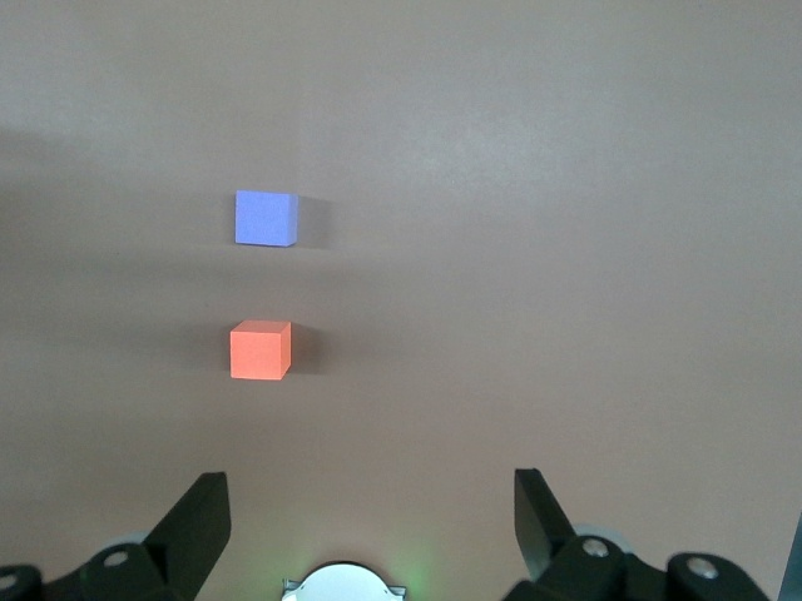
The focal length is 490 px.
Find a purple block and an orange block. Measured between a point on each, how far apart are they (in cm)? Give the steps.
Purple block: at (266, 218), depth ≈ 55.7 cm
Orange block: at (260, 349), depth ≈ 58.8 cm
Gap across the image ≈ 15.5 cm
Depth gap = 58.8 - 55.7 = 3.1 cm
Distance = √(gap across the image² + depth gap²) = √(15.5² + 3.1²) = 15.8 cm
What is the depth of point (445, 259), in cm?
62.7
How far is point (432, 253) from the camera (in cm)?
62.6
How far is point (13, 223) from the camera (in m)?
0.611
